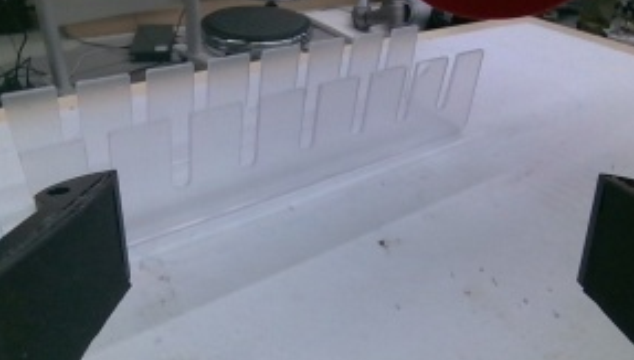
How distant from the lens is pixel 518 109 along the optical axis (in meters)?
0.423

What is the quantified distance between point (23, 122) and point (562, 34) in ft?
2.060

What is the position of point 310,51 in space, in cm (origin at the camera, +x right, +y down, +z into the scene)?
(-0.5, -8.9, 33.1)

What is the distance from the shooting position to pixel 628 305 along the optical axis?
0.284 ft

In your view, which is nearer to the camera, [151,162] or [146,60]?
[151,162]

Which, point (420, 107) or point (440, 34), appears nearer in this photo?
point (420, 107)

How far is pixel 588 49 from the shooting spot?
22.76 inches

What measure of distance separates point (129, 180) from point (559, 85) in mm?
425

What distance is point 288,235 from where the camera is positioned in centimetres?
26.7

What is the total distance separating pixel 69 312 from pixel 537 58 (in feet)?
1.882

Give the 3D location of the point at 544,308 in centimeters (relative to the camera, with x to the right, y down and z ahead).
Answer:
(11.0, 6.2, 23.5)

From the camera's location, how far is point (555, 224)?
0.956ft

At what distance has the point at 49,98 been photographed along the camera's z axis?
24.6 centimetres

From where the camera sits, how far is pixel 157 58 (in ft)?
7.132

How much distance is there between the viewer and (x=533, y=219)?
0.293 meters

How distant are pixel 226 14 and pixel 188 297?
1.324 metres

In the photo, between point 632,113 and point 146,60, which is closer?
point 632,113
